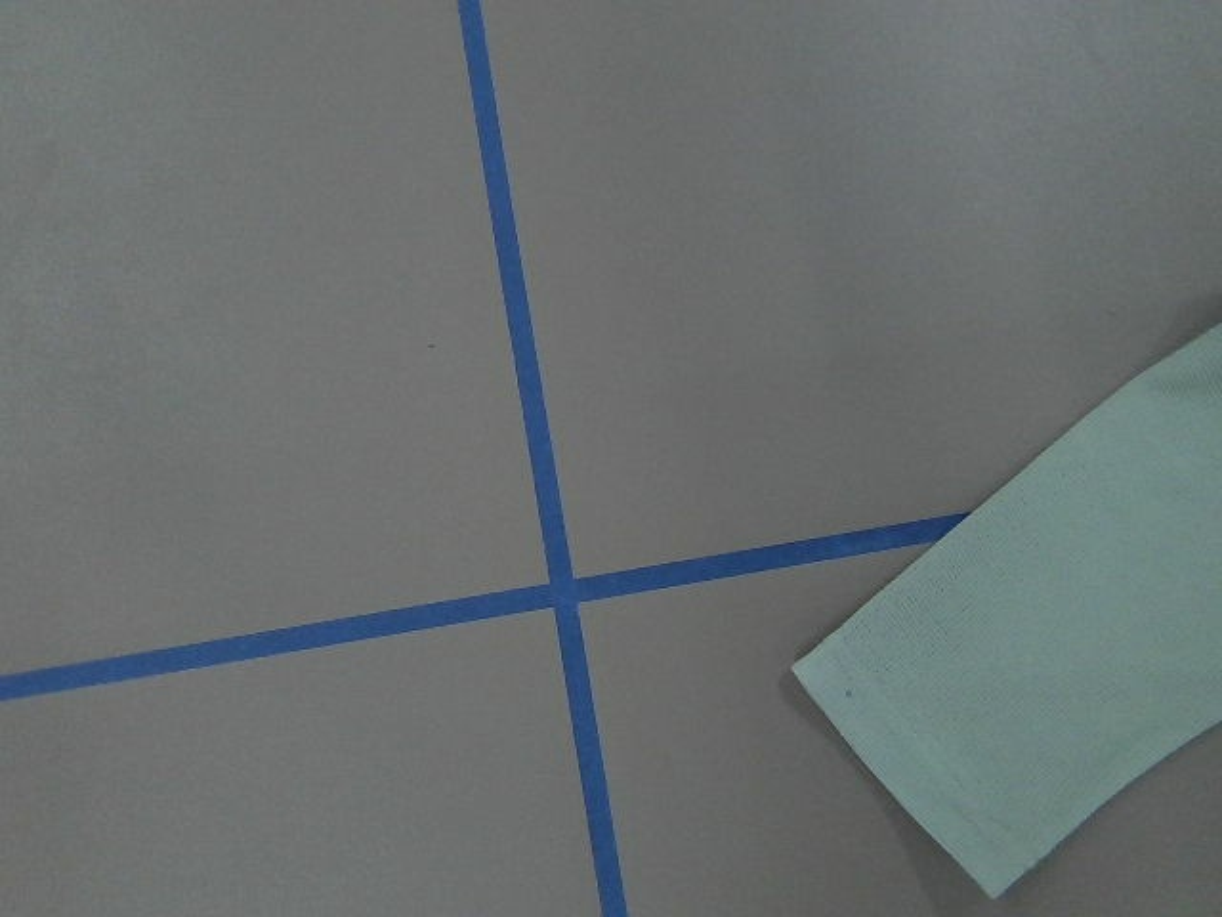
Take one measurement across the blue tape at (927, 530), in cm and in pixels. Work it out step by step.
Real size ~ 16.2 cm
Edge pixels: (577, 591), (953, 526)
Apparent size = sqrt((953 - 577)**2 + (591 - 526)**2) = 382 px
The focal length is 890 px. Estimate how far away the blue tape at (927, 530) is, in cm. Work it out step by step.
Distance = focal length * real size / apparent size = 890 * 16.2 / 382 = 37.7 cm
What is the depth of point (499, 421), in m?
0.379
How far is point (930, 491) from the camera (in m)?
0.379
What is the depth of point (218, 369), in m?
0.379
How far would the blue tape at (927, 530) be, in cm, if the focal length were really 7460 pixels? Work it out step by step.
Distance = focal length * real size / apparent size = 7460 * 16.2 / 382 = 316.4 cm
